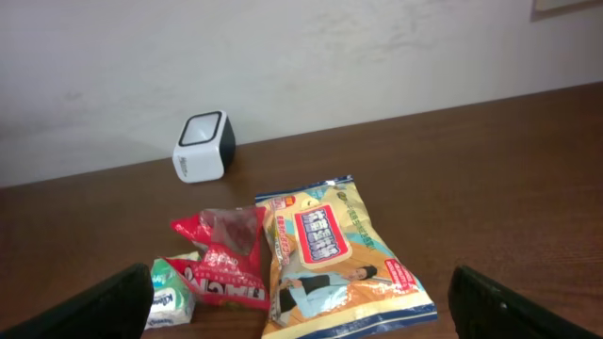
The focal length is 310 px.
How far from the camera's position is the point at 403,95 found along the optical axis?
1.943 feet

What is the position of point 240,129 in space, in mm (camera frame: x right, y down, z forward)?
(-124, -83, 652)

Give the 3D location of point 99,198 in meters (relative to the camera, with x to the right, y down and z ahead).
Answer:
(-0.389, 0.058, 0.591)

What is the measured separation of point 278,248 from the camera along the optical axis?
30.8cm

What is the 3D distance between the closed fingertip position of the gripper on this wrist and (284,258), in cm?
20.5

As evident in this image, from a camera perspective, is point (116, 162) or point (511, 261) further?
point (116, 162)

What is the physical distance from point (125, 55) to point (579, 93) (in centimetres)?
82.8

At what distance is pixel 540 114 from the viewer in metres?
0.493

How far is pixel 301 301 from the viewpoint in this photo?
0.796 feet

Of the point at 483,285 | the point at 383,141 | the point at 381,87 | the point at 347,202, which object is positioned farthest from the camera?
the point at 381,87

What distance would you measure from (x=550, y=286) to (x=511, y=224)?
0.077 metres

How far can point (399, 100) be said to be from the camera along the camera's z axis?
597 mm

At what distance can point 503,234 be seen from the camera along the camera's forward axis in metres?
0.306

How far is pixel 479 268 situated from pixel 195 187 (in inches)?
17.31

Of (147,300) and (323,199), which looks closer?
(147,300)

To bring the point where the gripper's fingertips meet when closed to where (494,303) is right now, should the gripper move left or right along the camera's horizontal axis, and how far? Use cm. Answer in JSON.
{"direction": "right", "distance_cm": 4.7}

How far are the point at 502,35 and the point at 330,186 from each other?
42.6cm

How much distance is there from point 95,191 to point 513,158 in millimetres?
740

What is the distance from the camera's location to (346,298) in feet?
0.783

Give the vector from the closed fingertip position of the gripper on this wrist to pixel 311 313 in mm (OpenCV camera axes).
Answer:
(10, 77, 141)

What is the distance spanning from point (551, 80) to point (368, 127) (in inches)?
13.48

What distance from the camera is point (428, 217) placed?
351 mm

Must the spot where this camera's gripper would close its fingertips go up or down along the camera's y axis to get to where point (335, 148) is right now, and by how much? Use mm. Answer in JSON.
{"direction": "up", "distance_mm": 71}

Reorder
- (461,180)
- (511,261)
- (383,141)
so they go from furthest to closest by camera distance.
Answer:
(383,141) → (461,180) → (511,261)

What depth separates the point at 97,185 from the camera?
64.4 centimetres

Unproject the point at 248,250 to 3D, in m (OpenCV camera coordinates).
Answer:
(-0.053, 0.086, 0.322)

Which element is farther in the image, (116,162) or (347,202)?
(116,162)
